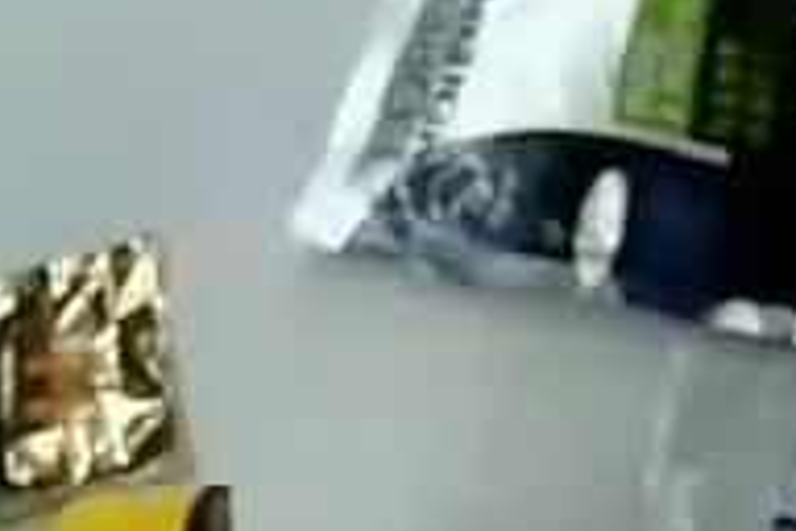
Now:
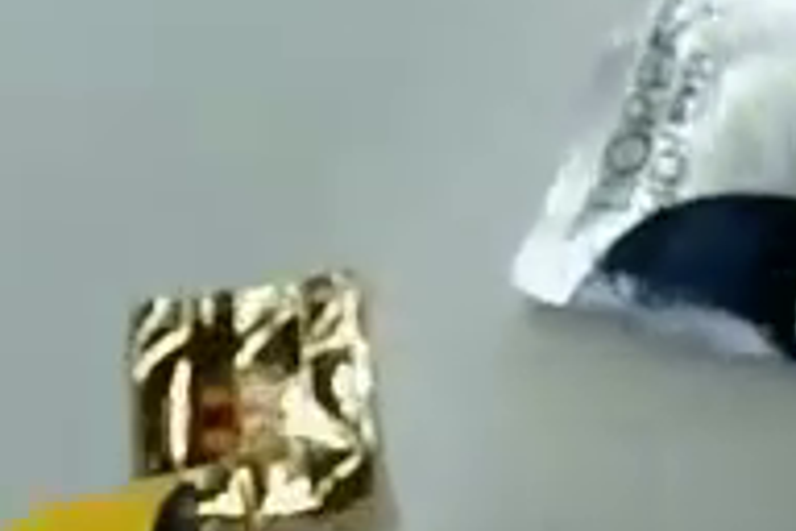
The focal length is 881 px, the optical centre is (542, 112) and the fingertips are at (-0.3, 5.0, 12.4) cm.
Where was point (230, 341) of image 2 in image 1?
[48, 311]
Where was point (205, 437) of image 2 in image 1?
[29, 405]
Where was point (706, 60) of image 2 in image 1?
out of view
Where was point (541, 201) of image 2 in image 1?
[320, 150]
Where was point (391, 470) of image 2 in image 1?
[189, 423]
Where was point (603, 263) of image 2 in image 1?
[379, 207]
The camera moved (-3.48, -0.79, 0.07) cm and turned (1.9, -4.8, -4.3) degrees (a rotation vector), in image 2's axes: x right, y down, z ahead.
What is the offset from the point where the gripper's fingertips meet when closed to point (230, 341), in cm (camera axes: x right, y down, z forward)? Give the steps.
In image 1: (48, 311)
Lens distortion: too large to triangulate
Depth ≈ 19.5 cm
Right of the camera ≈ -7.4 cm
Down from the camera ≈ 5.5 cm
Offset = (right, down, depth) − fingertips = (-7.4, 5.5, 19.5) − (-0.3, 5.0, 12.4) = (-7.1, 0.5, 7.1) cm
If I closed now, would that point be between the fingertips? no
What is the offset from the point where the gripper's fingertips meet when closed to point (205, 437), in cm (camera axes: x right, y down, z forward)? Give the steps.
In image 1: (29, 405)
Lens distortion: too large to triangulate
Depth ≈ 18.2 cm
Right of the camera ≈ -7.8 cm
Down from the camera ≈ 7.5 cm
Offset = (right, down, depth) − fingertips = (-7.8, 7.5, 18.2) − (-0.3, 5.0, 12.4) = (-7.5, 2.5, 5.8) cm
If I closed now, would that point be between the fingertips? no
